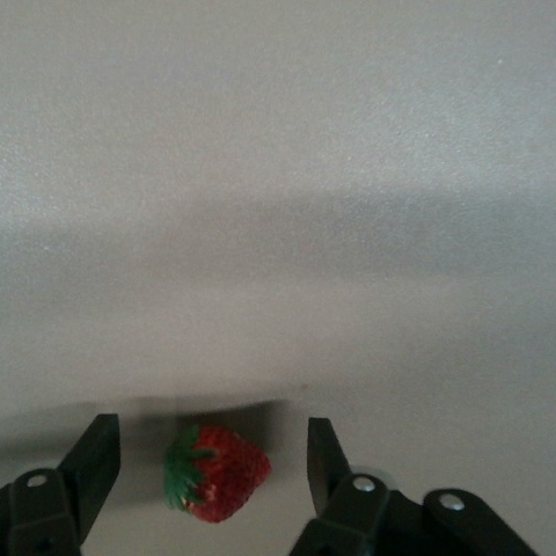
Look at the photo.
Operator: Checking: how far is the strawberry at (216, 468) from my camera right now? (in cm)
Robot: 14.6 centimeters
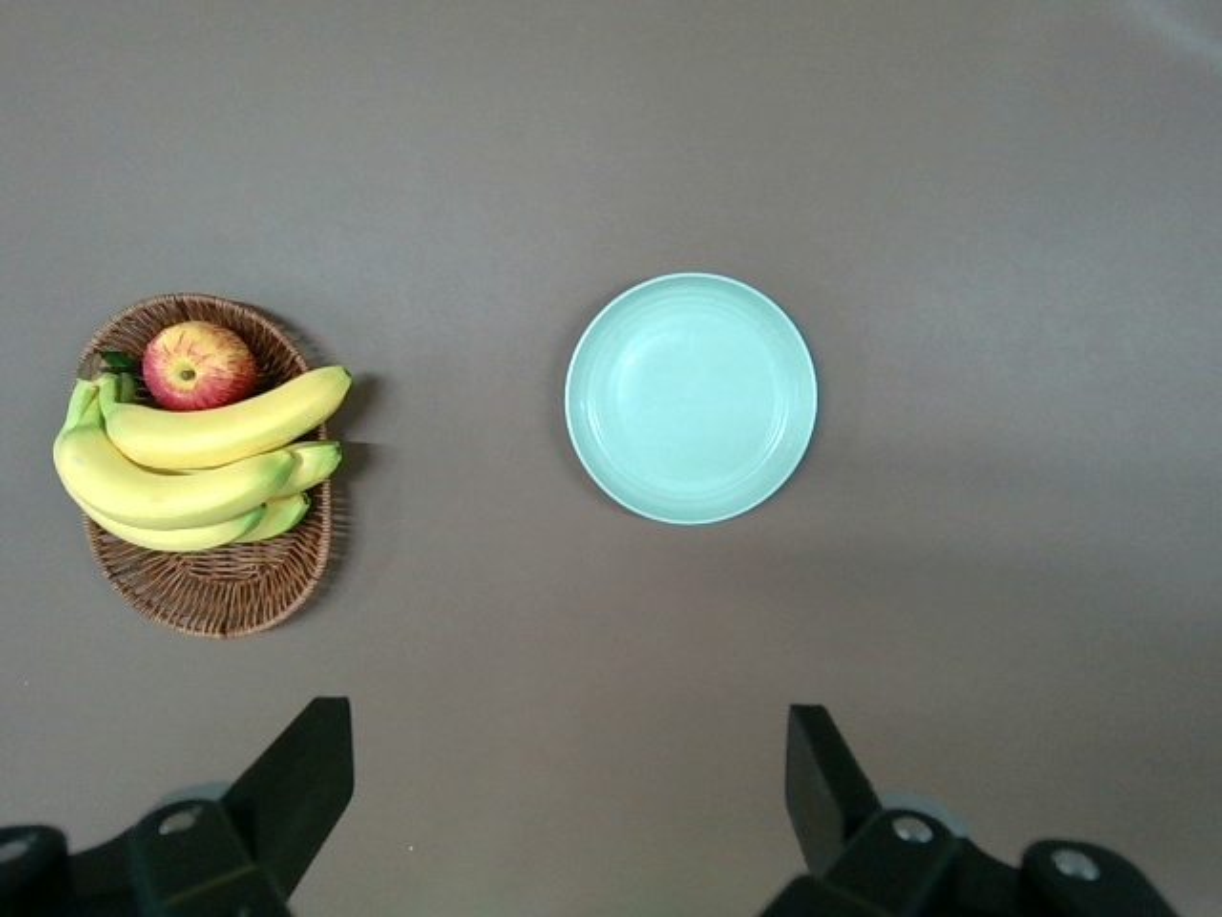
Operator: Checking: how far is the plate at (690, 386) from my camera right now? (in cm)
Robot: 60.5 centimeters
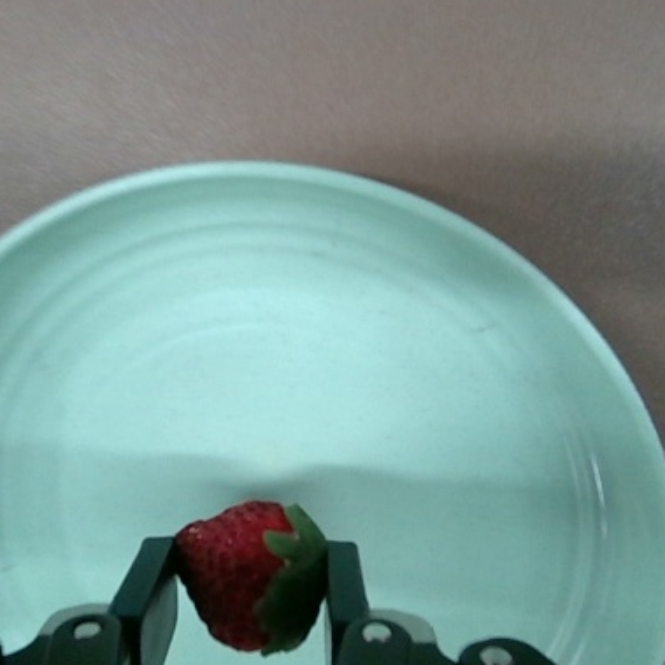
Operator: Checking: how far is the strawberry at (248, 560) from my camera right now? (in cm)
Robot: 14.1 centimeters
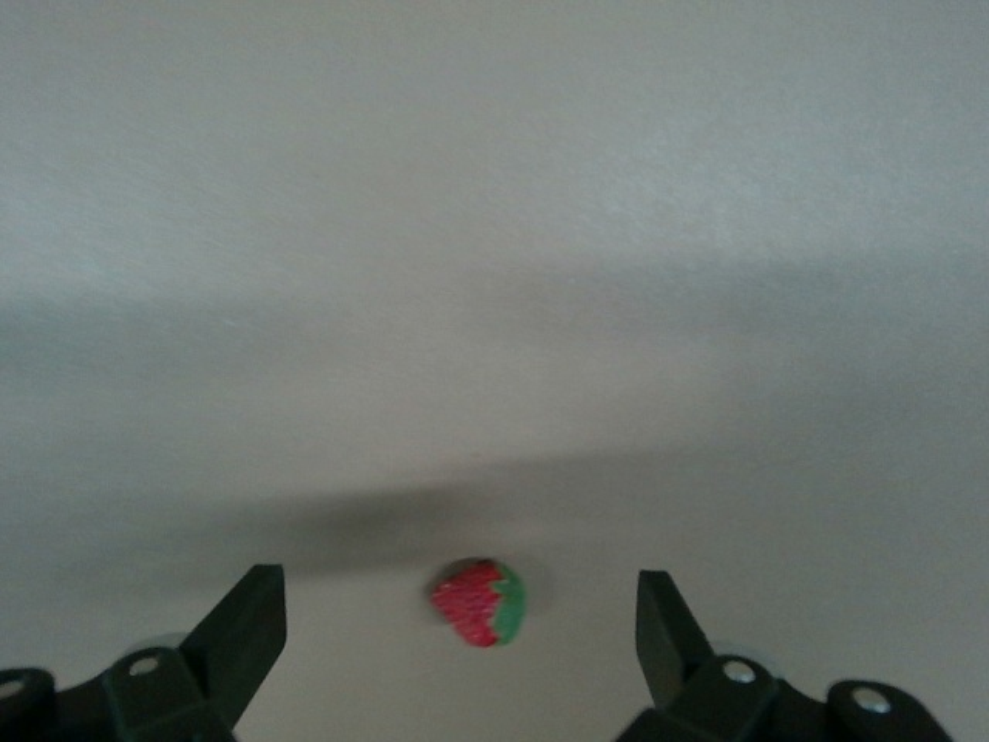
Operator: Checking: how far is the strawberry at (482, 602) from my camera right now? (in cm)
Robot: 22.7 centimeters
